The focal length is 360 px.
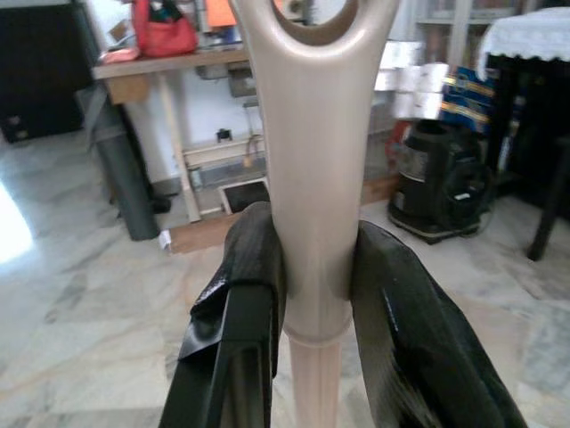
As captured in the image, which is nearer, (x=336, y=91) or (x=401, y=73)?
(x=336, y=91)

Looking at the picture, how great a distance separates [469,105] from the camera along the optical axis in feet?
4.378

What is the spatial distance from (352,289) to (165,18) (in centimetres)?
139.6

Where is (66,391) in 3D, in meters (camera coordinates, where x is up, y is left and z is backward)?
(-0.467, 0.577, -0.943)

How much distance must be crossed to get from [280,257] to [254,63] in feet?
0.139

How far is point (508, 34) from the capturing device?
1152mm

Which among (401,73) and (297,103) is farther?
(401,73)

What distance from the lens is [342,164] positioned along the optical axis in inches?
2.84

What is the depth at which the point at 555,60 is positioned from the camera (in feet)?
3.504

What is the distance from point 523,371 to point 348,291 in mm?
1059

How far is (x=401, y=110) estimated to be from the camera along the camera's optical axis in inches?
55.02

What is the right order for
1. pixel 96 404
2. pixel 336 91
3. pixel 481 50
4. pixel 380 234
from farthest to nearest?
pixel 481 50, pixel 96 404, pixel 380 234, pixel 336 91

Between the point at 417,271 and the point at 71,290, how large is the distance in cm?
146.6

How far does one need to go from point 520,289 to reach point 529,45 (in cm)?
74.3

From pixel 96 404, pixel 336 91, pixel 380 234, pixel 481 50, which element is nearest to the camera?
pixel 336 91

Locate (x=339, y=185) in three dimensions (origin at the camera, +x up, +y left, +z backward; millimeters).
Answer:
(5, -10, -74)

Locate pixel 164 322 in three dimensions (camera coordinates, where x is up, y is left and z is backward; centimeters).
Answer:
(-33.9, 38.2, -111.7)

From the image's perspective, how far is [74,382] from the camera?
3.161 feet

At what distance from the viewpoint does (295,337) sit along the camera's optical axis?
0.363 feet

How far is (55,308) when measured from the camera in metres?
1.203

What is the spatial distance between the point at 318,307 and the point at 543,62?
1348 millimetres

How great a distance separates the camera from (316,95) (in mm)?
65
